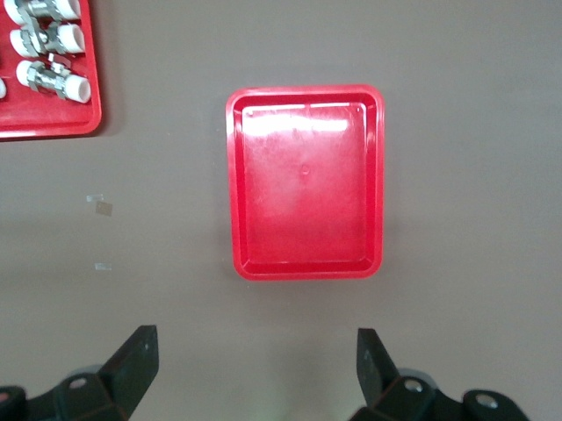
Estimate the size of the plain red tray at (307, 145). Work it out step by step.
Real size ~ 33.0 cm
Edges: (304, 87), (310, 278)
Apparent size = sqrt((310 - 304)**2 + (278 - 87)**2) = 191 px
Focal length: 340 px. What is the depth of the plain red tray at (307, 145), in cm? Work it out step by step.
Depth = focal length * real size / apparent size = 340 * 33.0 / 191 = 58.7 cm
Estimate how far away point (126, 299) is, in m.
0.650
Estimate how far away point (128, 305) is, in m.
0.652
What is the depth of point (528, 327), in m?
0.648
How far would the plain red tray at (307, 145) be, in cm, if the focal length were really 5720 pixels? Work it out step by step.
Depth = focal length * real size / apparent size = 5720 * 33.0 / 191 = 988.3 cm
